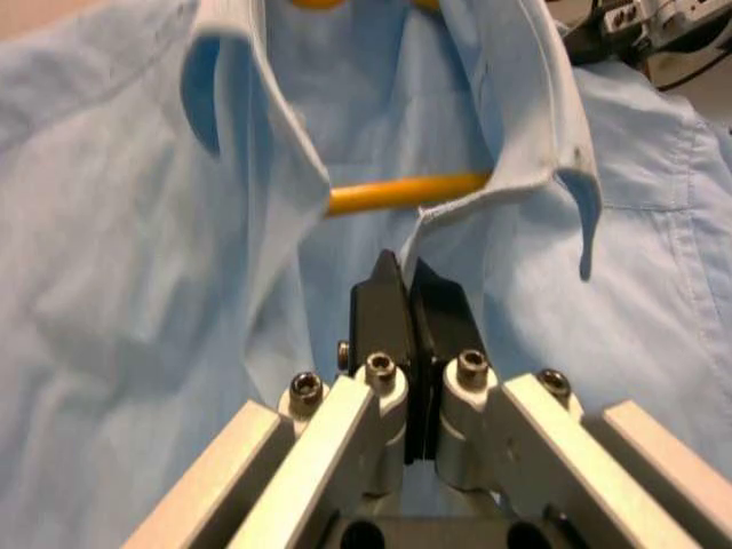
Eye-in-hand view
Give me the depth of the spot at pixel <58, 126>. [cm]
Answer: 36 cm.
